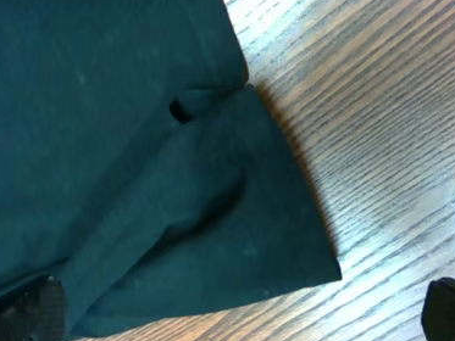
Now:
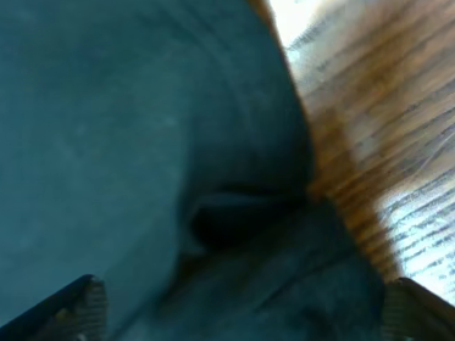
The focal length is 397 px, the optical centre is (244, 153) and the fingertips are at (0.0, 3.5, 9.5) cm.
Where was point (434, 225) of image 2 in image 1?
[318, 113]
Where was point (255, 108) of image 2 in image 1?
[208, 41]
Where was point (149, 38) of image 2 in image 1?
out of view
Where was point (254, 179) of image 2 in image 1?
[205, 84]
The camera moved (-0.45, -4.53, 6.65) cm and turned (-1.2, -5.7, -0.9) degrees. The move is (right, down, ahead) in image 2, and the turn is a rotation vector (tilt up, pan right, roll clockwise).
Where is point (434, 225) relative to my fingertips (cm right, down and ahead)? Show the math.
Same point in image 1: (318, 113)
Lens distortion: small
With the camera's turn undone = (318, 113) rotated by (1.2, 5.7, 0.9) degrees = (361, 105)
Parallax in y = 105 - 225 = -120 px
Pixels from centre = 105 - 153 = -48 px
Depth = (focal length * move down - pixels from centre * move ahead) / parallax = (397 * (-4.53) - (-48) * 6.65) / (-120) = (-1798.41 - (-319.2)) / (-120) = -1479.21 / (-120) = 12.3 cm
Right of the camera = (x - centre x) * depth / focal length = (434 - 244) * 12.3 / 397 = 5.9 cm
Down from the camera = (y - centre y) * depth / focal length = (225 - 153) * 12.3 / 397 = 2.2 cm
From the fingertips = (right, down, depth) - fingertips = (5.9, 2.2, 12.3) - (0.0, 3.5, 9.5) = (5.9, -1.3, 2.8) cm
Is that point where the fingertips would close? no
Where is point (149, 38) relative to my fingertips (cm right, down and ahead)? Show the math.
Same point in image 1: out of view, so can't triangulate
Depth by eye ~ 11.6 cm
Right of the camera = (x - centre x) * depth / focal length = (149 - 244) * 11.6 / 397 = -2.8 cm
Down from the camera = (y - centre y) * depth / focal length = (38 - 153) * 11.6 / 397 = -3.4 cm
From the fingertips = (right, down, depth) - fingertips = (-2.8, -3.4, 11.6) - (0.0, 3.5, 9.5) = (-2.8, -6.9, 2.1) cm
Is that point where the fingertips would close? no
